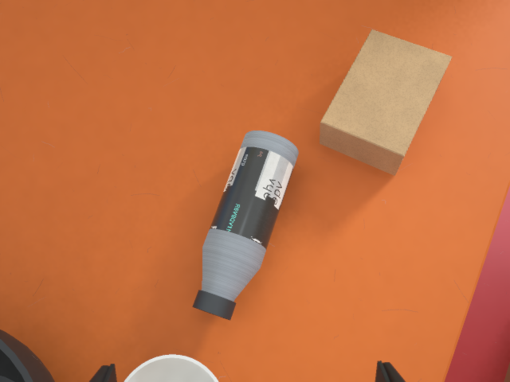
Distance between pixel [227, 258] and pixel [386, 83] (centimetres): 19.0
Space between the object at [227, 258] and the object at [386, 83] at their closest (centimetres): 2.6
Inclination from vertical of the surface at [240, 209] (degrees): 89
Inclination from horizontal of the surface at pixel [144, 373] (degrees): 69
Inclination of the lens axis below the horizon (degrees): 68
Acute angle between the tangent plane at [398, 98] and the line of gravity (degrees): 90
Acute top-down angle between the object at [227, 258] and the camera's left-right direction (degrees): 71
